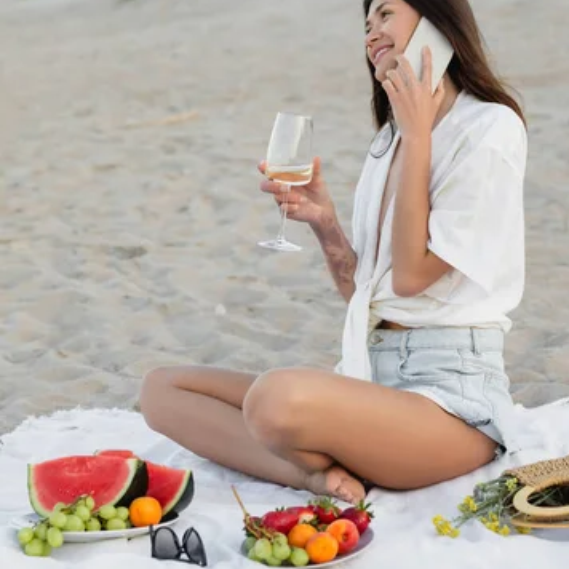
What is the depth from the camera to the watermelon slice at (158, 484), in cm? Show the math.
Opposite edges: (105, 450), (176, 516)
Physical span parallel to the image plane ≈ 28.0 cm
Span in the image = √((176 - 105)² + (516 - 450)²) = 97 px
Focal length ≈ 1210 px
Depth = focal length × physical span / span in the image = 1210 × 28.0 / 97 = 349.3 cm
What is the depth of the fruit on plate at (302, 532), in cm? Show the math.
Opposite edges: (243, 524), (371, 540)
Physical span parallel to the image plane ≈ 33.1 cm
Span in the image = √((371 - 243)² + (540 - 524)²) = 129 px
Depth = focal length × physical span / span in the image = 1210 × 33.1 / 129 = 310.5 cm
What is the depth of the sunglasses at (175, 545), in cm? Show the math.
Opposite edges: (150, 547), (204, 547)
Physical span parallel to the image plane ≈ 13.9 cm
Span in the image = 204 - 150 = 54 px
Depth = focal length × physical span / span in the image = 1210 × 13.9 / 54 = 311.5 cm
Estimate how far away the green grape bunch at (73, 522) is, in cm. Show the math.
Opposite edges: (18, 544), (126, 507)
Physical span parallel to the image plane ≈ 30.2 cm
Span in the image = √((126 - 18)² + (544 - 507)²) = 114 px
Depth = focal length × physical span / span in the image = 1210 × 30.2 / 114 = 320.5 cm
